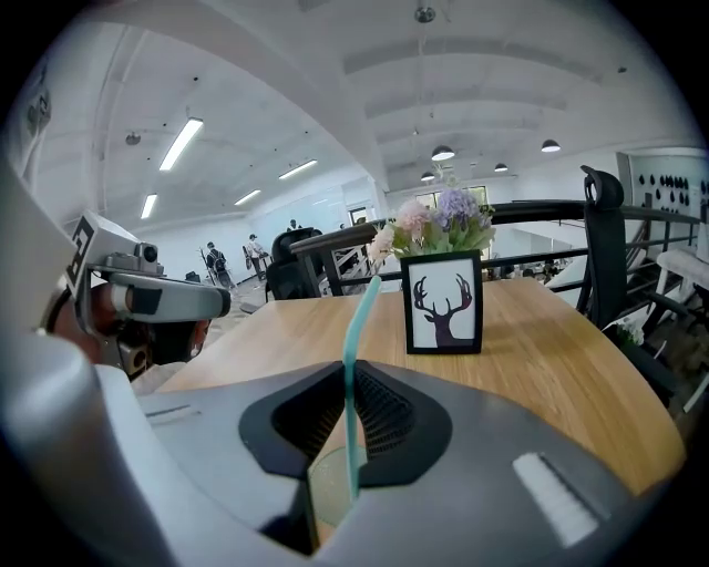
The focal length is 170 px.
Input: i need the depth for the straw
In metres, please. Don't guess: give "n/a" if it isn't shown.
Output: 0.102 m
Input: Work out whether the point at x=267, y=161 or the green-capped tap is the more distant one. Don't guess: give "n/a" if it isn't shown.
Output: n/a
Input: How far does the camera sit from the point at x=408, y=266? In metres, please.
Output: 0.321 m
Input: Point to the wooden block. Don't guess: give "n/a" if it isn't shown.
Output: n/a
